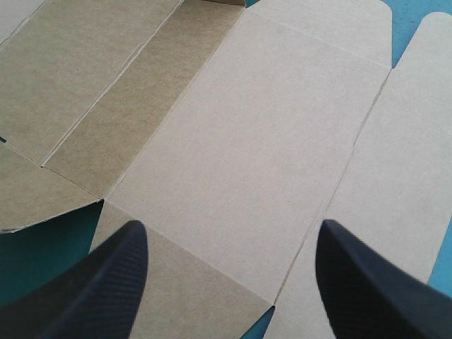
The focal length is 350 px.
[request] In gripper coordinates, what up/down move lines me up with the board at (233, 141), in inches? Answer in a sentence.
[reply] The up/down move of the end effector in its own frame that lines it up with the board at (233, 141) is 1.7 inches down.
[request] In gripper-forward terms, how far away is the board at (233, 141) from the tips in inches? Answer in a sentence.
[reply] The approach-axis offset between the TCP and the board at (233, 141) is 9.5 inches.
